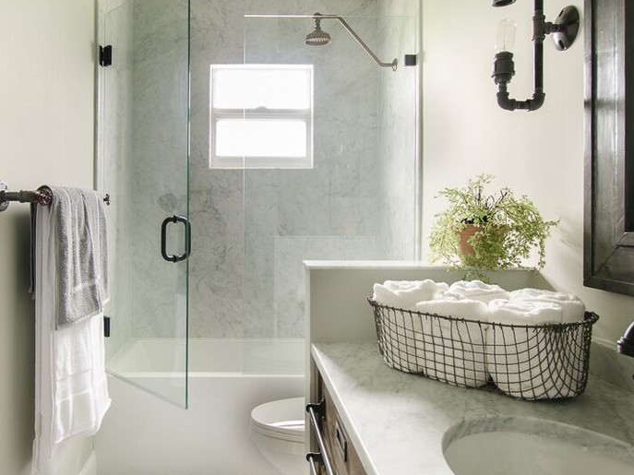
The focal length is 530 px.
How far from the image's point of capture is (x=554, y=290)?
132 cm

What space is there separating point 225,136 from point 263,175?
0.63 m

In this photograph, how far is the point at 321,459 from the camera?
46.7 inches

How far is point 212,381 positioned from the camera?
242cm

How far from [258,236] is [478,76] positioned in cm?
121

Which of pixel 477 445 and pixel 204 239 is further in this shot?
pixel 204 239

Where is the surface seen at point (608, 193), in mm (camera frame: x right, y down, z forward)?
(581, -89, 1058)

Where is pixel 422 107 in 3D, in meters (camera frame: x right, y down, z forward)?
(0.48, -0.59, 2.41)

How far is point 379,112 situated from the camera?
248cm

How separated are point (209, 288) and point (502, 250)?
7.08 feet

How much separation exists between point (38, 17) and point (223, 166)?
1434mm

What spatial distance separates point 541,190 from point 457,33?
87 cm

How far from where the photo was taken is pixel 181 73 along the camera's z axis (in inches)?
82.1

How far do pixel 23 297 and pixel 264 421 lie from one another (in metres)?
1.04

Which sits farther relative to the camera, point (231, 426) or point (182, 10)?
point (231, 426)

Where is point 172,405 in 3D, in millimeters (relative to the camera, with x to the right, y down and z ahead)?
(-650, 753, 2402)

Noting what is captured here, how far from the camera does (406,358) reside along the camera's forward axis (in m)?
1.08

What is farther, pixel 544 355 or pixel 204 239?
pixel 204 239

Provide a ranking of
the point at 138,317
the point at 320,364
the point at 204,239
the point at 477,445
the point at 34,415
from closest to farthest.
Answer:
the point at 477,445, the point at 320,364, the point at 34,415, the point at 138,317, the point at 204,239

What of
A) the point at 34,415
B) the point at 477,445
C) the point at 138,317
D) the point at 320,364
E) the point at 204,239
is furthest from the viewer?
the point at 204,239

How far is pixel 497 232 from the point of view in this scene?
128cm

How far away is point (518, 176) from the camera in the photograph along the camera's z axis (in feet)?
4.95

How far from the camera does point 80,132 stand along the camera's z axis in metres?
2.23
